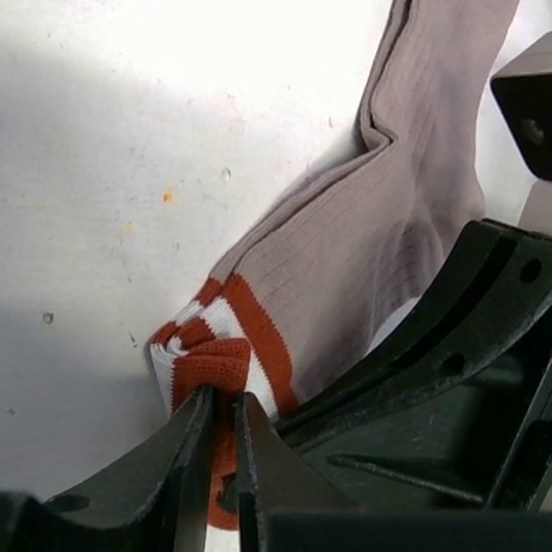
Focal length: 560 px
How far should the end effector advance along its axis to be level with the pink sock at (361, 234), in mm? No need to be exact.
75 millimetres ahead.

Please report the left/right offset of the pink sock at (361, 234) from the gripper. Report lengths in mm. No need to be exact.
My estimate is 47 millimetres right.

